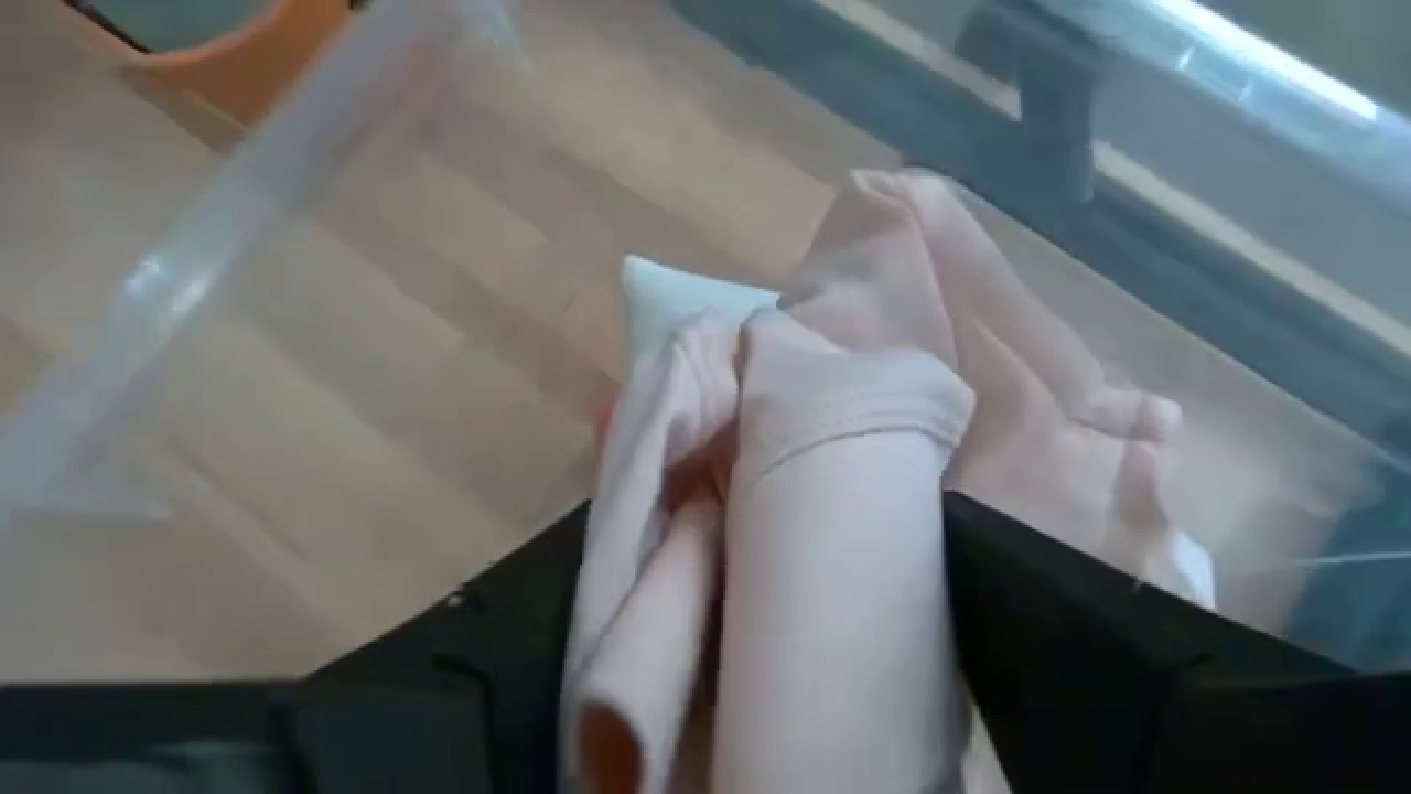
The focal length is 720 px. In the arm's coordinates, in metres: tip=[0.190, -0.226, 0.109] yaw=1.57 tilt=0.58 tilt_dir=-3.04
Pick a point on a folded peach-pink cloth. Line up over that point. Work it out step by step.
Folded peach-pink cloth: at (827, 563)
Going straight down, the gripper lands at: (788, 520)
Offset right in the picture ≈ 0.004 m
Offset up in the picture ≈ -0.007 m
Picture right, in the arm's axes = (cos(yaw), sin(yaw)) = (cos(1.57), sin(1.57)) = (0.001, 1.000)
Picture up, in the arm's axes = (-sin(yaw), cos(yaw)) = (-1.000, 0.001)
Move = offset right × picture right + offset up × picture up = 0.004 × (0.001, 1.000) + (-0.007) × (-1.000, 0.001) = (0.007, 0.004) m
Target = tip + move = (0.190, -0.226) + (0.007, 0.004) = (0.197, -0.222) m
Length of the move = √(0.007² + 0.004²) = 0.008 m
Lined up before moving (within 0.02 m)? 0.008 < 0.02, so yes
